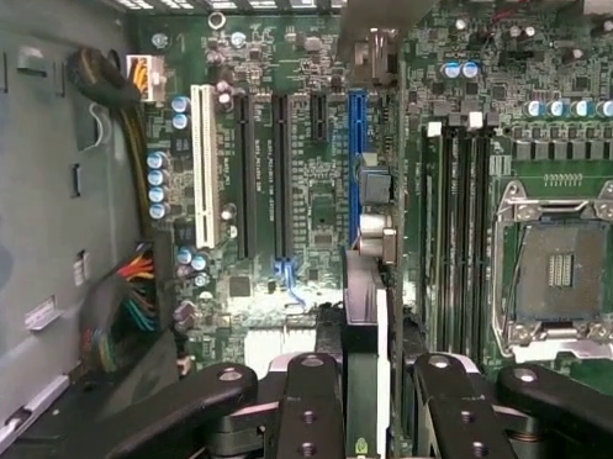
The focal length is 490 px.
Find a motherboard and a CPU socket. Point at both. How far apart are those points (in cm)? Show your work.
Motherboard: pixel (538, 142), depth ≈ 26.1 cm
CPU socket: pixel (558, 283), depth ≈ 27.6 cm
Gap in the image plane ≈ 8.1 cm
Depth gap = 27.6 − 26.1 = 1.5 cm
Distance = √(gap in the image plane² + depth gap²) = √(8.1² + 1.5²) = 8.2 cm
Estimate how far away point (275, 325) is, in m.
0.275
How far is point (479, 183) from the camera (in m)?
0.266
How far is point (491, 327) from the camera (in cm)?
27.8
